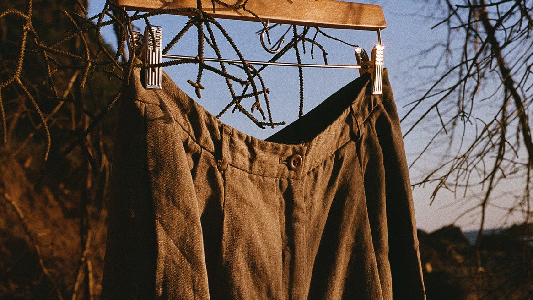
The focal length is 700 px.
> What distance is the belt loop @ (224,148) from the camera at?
In camera coordinates, the belt loop @ (224,148) has a depth of 31.9 in.
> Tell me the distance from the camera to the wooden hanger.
The image puts the wooden hanger at a depth of 34.3 in.
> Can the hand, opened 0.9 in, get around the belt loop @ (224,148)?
yes
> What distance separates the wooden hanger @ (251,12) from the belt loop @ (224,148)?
Between the wooden hanger @ (251,12) and the belt loop @ (224,148), the distance is 7.1 in.
